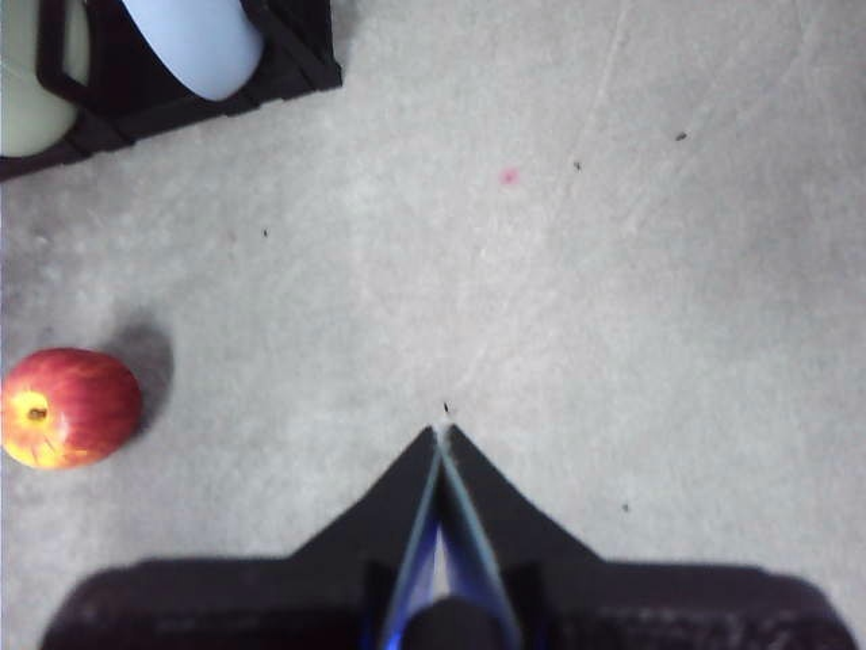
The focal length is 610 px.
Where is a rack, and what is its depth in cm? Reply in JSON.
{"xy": [286, 69], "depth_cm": 37.1}
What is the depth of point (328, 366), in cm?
36.0
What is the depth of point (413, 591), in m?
0.090
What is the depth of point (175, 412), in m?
0.391
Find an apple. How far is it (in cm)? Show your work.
Pixel: (68, 408)
Edges: (71, 348), (71, 467)
Size in pixels = 467 − 348 = 119 px
Actual size ≈ 6.9 cm
Depth = focal length × actual size / size in pixels = 610 × 6.9 / 119 = 35.4 cm
